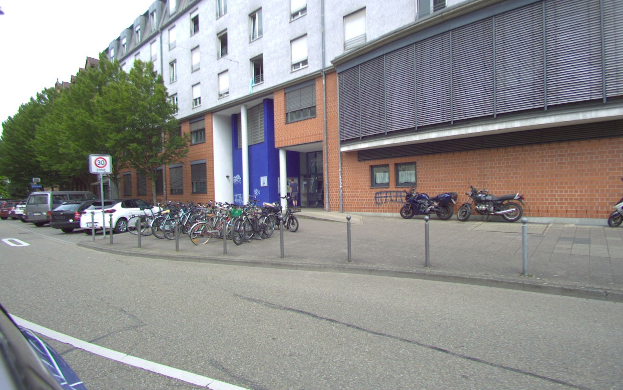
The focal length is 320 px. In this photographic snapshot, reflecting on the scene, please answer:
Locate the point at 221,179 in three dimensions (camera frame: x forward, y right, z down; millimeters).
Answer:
(24321, -6395, -1034)

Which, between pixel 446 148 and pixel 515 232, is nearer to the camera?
pixel 515 232

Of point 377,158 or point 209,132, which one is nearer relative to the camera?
point 377,158

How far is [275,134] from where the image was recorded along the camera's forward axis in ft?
62.7

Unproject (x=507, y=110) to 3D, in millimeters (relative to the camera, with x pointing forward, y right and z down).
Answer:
(10418, 6452, -2591)

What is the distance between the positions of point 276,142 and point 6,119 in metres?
36.3

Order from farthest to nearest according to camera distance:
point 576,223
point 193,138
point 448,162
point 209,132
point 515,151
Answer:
point 193,138 → point 209,132 → point 448,162 → point 515,151 → point 576,223

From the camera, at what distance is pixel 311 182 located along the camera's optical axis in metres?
21.4

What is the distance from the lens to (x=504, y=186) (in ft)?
37.7

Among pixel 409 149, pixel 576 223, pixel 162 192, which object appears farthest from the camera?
pixel 162 192

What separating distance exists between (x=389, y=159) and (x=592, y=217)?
23.3 feet

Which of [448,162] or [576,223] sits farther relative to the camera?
[448,162]

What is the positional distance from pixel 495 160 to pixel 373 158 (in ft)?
16.3

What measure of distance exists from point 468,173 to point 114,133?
20.3m

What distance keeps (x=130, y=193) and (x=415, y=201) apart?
3154 cm

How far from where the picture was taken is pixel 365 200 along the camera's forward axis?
15186 millimetres

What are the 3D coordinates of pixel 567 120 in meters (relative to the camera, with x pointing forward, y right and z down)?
(9.78, 7.89, -2.14)

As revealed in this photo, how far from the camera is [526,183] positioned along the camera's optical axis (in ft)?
36.2

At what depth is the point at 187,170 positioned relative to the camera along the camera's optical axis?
2612 cm

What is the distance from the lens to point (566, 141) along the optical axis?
33.7ft

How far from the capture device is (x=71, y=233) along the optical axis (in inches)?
577

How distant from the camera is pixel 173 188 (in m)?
27.8

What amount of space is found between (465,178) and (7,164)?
161ft
